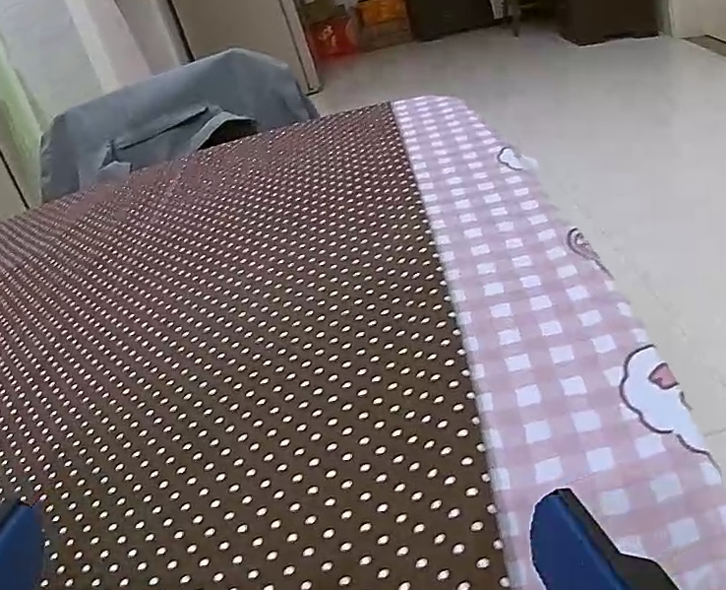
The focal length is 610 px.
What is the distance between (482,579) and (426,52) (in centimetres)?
419.7

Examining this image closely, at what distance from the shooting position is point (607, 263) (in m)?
1.560

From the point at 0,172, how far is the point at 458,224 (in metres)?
2.392

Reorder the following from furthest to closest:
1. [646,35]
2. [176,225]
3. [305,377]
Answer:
1. [646,35]
2. [176,225]
3. [305,377]

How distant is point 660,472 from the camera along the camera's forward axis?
0.232 m

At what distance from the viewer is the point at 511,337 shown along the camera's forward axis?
1.076ft

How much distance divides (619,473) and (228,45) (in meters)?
3.848

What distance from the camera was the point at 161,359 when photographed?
387 millimetres

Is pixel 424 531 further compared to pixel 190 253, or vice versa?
pixel 190 253

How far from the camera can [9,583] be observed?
0.082 m

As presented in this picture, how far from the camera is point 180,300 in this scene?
0.448m

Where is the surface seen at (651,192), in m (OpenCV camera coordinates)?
(0.953, -0.341, 1.822)

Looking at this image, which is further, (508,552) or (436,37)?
(436,37)

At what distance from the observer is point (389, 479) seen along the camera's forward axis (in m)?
0.266

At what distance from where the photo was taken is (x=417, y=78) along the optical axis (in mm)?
3502

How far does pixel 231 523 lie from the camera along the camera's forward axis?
262 mm

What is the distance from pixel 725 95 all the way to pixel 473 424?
288.4cm

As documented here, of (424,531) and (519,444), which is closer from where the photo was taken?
(424,531)

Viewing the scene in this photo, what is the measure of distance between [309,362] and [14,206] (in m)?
2.447

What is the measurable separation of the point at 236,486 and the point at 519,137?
2346 mm

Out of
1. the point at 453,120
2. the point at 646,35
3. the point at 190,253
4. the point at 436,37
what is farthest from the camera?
the point at 436,37

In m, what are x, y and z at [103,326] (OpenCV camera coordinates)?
(-0.202, 0.023, 0.446)

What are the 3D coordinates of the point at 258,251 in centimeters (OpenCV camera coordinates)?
(-8.3, -3.5, 48.3)
